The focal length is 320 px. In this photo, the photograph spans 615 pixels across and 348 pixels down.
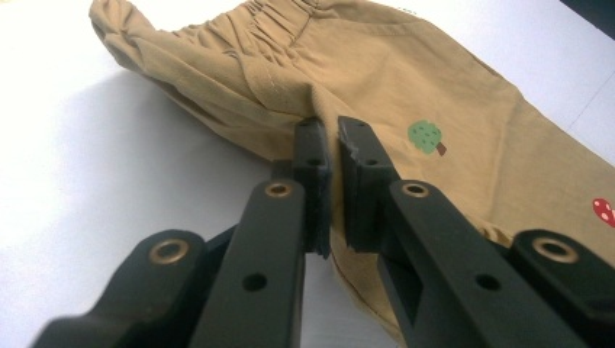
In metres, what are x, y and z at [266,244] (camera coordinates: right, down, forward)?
(-0.008, 0.014, 0.063)

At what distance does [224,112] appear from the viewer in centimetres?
15.2

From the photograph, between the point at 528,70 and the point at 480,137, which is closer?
the point at 480,137

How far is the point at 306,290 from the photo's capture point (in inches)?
6.24

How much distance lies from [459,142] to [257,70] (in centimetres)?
16.7

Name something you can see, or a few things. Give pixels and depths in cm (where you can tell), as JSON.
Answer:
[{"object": "red mushroom", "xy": [602, 210]}, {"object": "green tree", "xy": [424, 135], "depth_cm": 22.8}]

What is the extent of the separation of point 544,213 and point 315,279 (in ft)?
0.587

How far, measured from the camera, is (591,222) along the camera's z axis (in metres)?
0.233

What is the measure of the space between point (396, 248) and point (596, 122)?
13.88 inches

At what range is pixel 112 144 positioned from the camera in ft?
0.554

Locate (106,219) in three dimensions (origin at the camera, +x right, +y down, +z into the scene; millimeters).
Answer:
(-96, 22, 150)

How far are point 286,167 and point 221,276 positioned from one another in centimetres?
5.2

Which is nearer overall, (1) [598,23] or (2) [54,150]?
(2) [54,150]

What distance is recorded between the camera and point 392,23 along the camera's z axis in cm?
26.8

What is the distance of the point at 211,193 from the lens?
0.170 metres

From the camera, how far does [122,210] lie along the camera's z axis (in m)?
0.154

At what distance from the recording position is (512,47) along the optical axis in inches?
13.12

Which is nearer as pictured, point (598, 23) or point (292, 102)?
point (292, 102)
